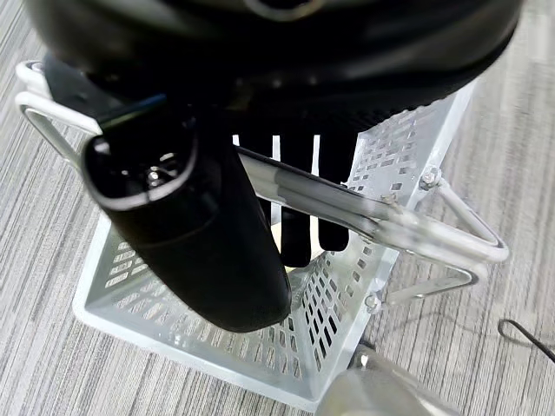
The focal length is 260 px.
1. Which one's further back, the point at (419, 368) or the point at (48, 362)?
the point at (48, 362)
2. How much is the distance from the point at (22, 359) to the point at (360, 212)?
885 mm
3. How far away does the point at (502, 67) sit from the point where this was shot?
586 mm
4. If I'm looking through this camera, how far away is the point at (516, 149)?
552 mm
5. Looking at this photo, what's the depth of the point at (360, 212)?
102 mm
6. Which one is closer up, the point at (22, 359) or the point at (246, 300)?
the point at (246, 300)
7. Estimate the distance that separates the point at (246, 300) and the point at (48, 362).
794 mm
